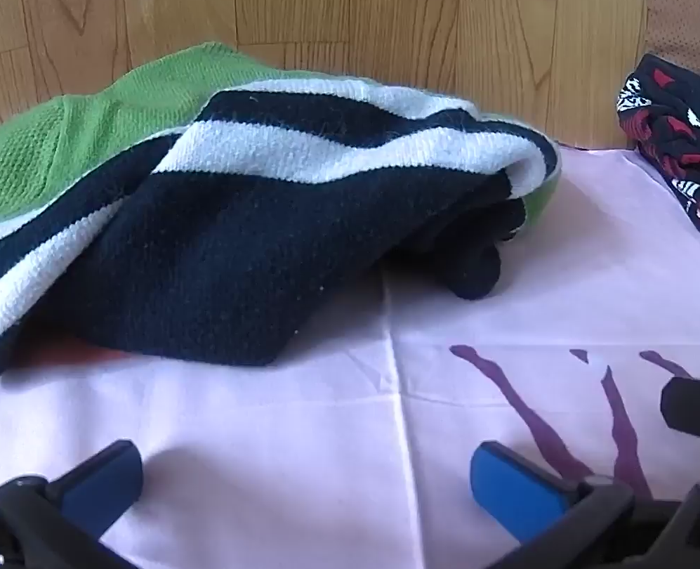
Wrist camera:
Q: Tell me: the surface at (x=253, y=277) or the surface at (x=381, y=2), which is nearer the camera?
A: surface at (x=253, y=277)
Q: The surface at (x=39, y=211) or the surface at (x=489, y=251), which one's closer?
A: surface at (x=39, y=211)
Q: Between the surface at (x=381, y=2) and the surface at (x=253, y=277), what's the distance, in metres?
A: 0.306
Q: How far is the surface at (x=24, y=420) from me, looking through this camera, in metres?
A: 0.200
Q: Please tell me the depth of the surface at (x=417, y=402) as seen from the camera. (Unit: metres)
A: 0.224
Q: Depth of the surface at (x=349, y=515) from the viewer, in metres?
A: 0.178
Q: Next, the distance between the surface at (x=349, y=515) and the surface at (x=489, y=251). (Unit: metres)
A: 0.155
